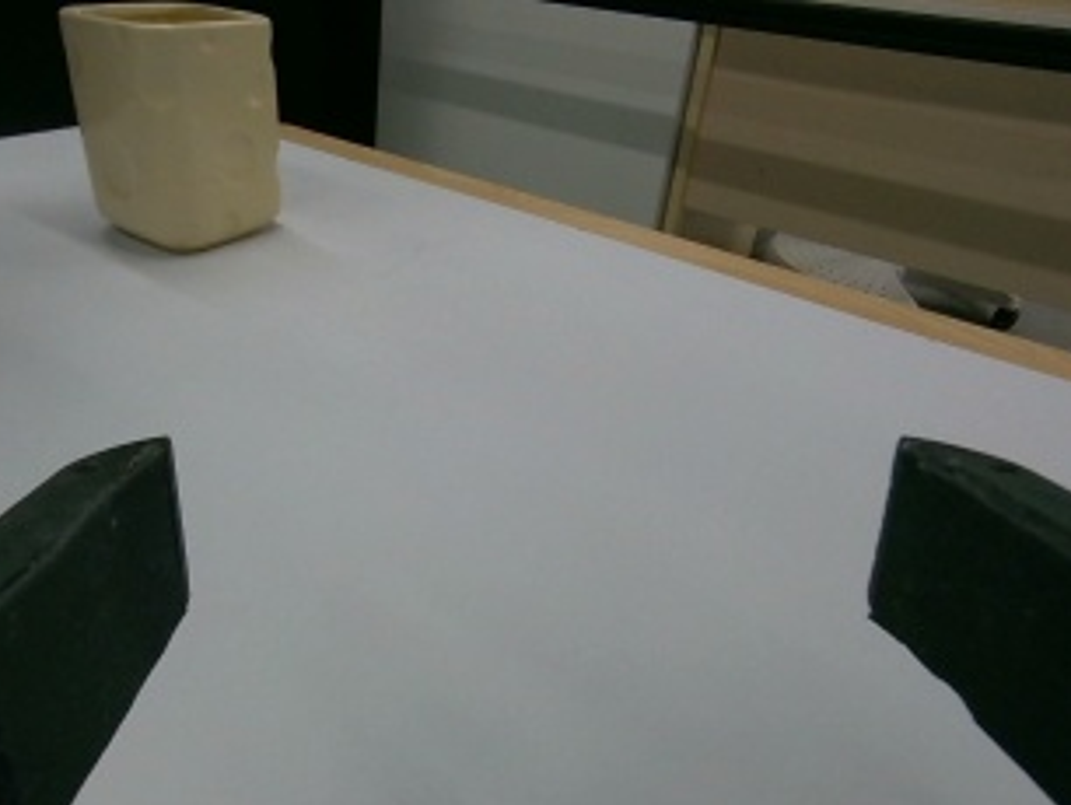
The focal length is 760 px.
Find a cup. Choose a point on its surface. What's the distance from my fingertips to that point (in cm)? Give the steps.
Where the fingertips would meet: at (520, 463), depth ≈ 11.2 cm
Cup: at (169, 61), depth ≈ 34.6 cm
Ahead = object depth − fingertip depth = 34.6 − 11.2 = 23.4 cm
Right of the fingertips ≈ -14.2 cm
Down from the fingertips ≈ -17.0 cm
Total distance = √(ahead² + right² + down²) = √(23.4² + (-14.2)² + (-17.0)²) = 32.2 cm
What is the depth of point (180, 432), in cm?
26.9
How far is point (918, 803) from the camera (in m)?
0.168
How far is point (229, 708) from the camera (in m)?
0.177
